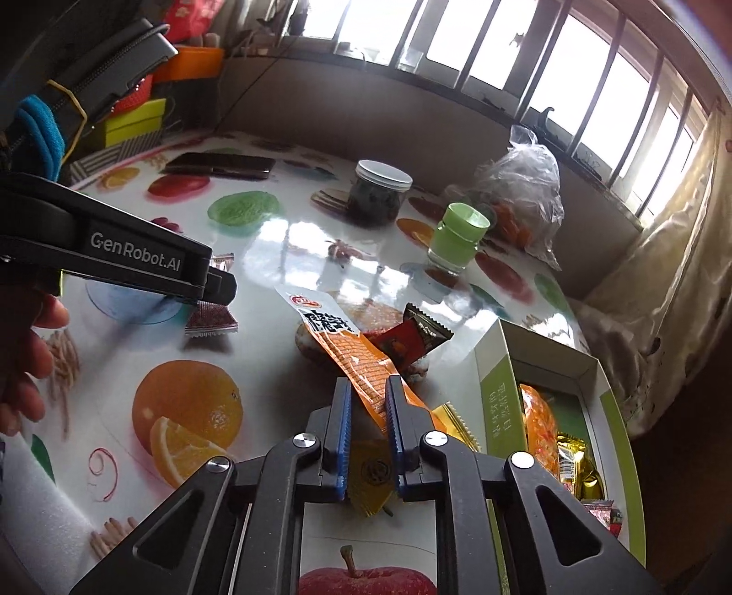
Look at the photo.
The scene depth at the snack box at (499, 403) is 162 mm.
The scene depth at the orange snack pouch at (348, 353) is 138 mm.
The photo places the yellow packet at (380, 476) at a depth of 107 mm.
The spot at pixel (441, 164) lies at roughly 501 mm from the camera.
